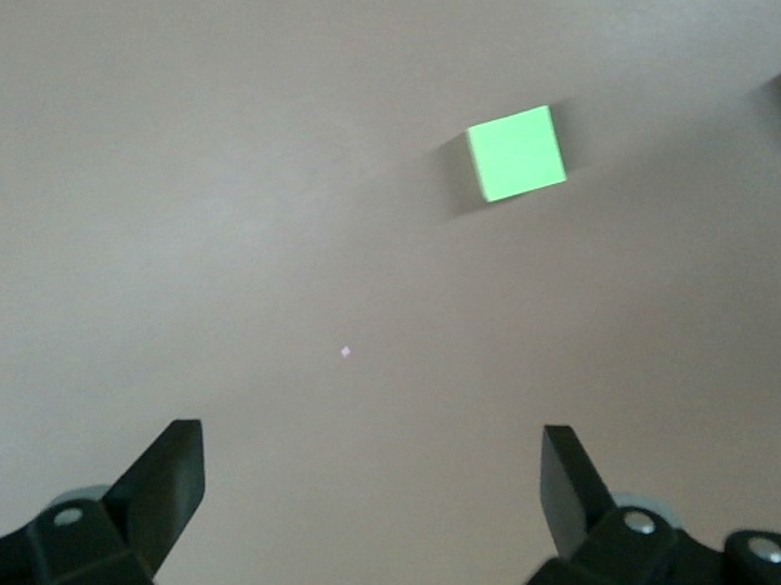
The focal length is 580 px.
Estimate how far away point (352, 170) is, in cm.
51.9
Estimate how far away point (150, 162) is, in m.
0.53
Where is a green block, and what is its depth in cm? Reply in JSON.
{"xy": [515, 152], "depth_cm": 44.9}
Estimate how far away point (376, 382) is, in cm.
54.2
